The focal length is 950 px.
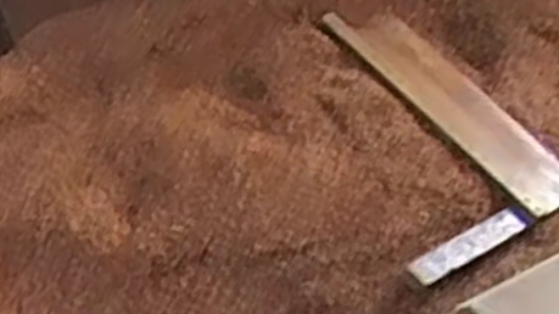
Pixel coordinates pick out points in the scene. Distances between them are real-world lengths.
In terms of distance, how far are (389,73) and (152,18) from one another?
1.097 ft

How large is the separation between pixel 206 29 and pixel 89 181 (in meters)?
0.301

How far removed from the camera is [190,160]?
1.119 meters

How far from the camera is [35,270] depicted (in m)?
1.031

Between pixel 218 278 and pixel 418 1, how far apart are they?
61.5cm

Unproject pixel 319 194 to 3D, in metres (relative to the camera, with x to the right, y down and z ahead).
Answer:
(0.046, 0.044, 1.126)

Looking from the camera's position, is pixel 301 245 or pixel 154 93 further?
pixel 154 93

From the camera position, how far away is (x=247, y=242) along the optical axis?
107.4 centimetres

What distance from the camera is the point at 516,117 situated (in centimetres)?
135.4

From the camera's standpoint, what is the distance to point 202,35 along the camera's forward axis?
4.192 feet

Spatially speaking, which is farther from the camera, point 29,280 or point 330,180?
point 330,180

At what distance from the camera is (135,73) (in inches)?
48.49

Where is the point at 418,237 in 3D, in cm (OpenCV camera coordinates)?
(16.2, 9.6, 113.1)

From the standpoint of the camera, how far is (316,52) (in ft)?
4.369

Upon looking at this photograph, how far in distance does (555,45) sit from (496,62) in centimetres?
13.1

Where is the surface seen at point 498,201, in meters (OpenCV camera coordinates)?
(0.269, 0.056, 1.201)

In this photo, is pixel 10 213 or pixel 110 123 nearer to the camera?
pixel 10 213

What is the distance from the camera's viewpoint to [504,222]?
1.175 meters

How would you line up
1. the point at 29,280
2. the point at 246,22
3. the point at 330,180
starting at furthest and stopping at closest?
the point at 246,22
the point at 330,180
the point at 29,280

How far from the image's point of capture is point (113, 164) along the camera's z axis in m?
1.113

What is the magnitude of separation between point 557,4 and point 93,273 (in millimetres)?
938

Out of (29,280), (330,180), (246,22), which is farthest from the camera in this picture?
(246,22)

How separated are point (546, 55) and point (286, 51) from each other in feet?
1.469
